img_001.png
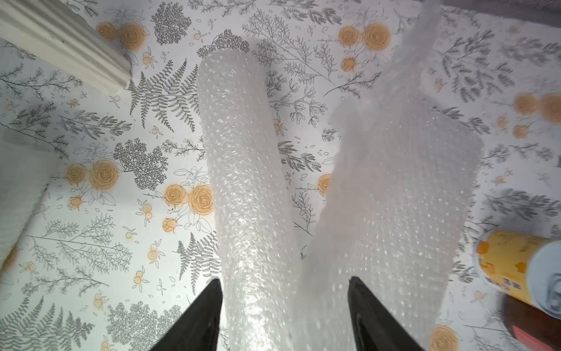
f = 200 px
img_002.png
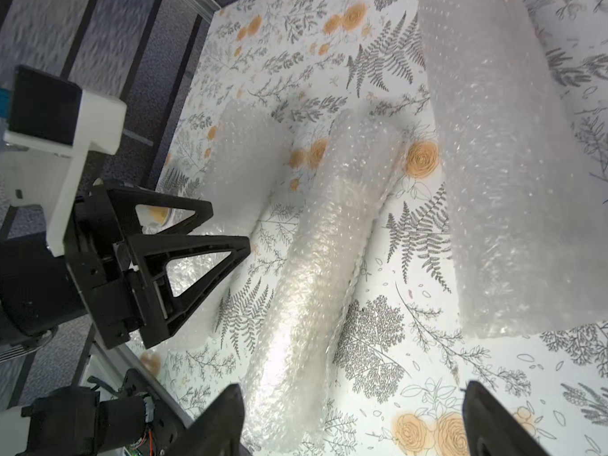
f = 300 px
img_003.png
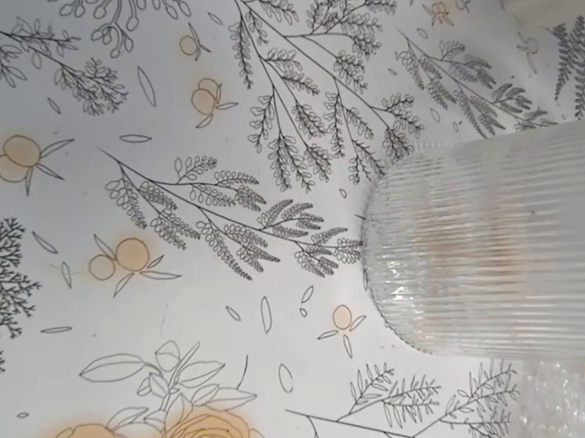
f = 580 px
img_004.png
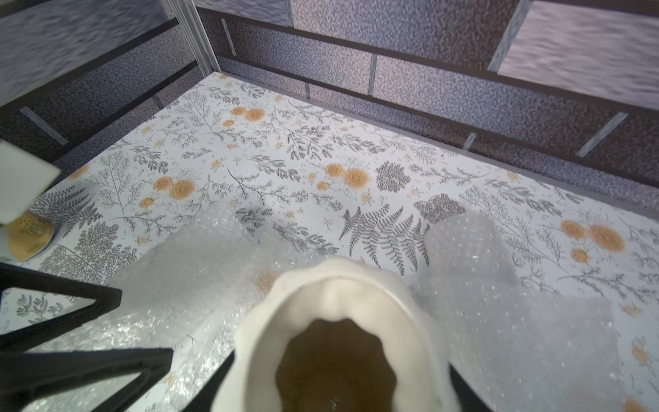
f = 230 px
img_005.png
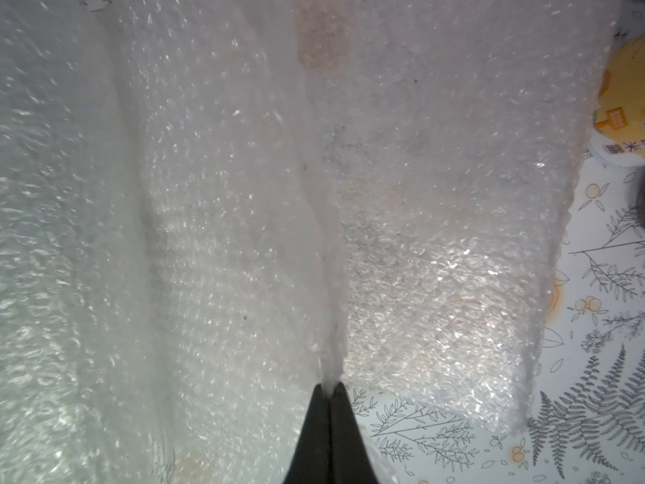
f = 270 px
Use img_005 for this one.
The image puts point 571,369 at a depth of 20 cm.
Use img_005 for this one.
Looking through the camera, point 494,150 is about 17 cm away.
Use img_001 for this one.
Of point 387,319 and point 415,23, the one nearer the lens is point 387,319.
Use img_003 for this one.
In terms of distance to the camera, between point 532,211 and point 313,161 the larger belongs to point 313,161.
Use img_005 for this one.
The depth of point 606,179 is 18 cm.
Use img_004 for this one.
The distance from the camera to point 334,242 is 33 cm.
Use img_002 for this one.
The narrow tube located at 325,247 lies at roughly 28 cm from the camera.
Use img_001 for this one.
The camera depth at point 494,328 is 26 cm.
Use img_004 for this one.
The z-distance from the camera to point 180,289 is 23 cm.
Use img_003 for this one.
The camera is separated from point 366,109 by 25 cm.
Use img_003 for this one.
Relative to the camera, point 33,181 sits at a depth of 19 cm.
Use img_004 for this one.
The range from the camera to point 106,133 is 48 cm.
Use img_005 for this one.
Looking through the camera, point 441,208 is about 18 cm away.
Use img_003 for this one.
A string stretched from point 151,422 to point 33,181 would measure 9 cm.
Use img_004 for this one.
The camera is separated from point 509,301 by 21 cm.
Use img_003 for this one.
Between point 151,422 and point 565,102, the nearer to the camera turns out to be point 151,422.
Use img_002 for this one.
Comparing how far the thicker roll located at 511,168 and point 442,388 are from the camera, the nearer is the thicker roll located at 511,168.
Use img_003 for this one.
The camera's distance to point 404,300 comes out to 24 cm.
